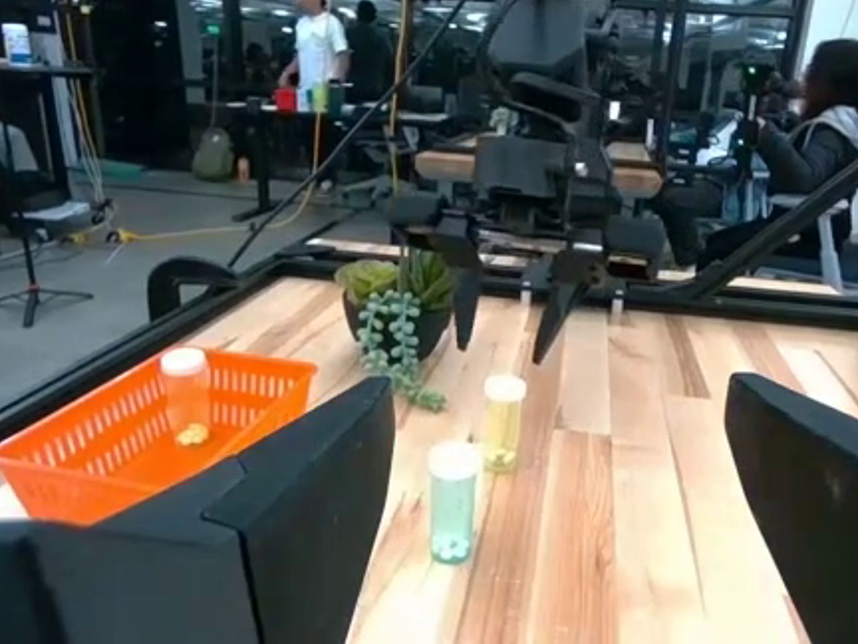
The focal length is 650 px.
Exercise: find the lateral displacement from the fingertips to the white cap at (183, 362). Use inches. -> Left by 8.9 in.
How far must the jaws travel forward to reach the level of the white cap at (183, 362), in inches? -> 11.2 in.
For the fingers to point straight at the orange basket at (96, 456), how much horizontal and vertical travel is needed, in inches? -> Left by 10.1 in; down by 6.5 in.
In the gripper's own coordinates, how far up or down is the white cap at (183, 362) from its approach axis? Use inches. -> Down by 5.2 in.
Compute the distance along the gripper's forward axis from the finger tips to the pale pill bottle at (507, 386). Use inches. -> 10.9 in.
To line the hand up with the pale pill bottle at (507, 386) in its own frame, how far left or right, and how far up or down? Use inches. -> Left by 0.5 in; down by 5.7 in.
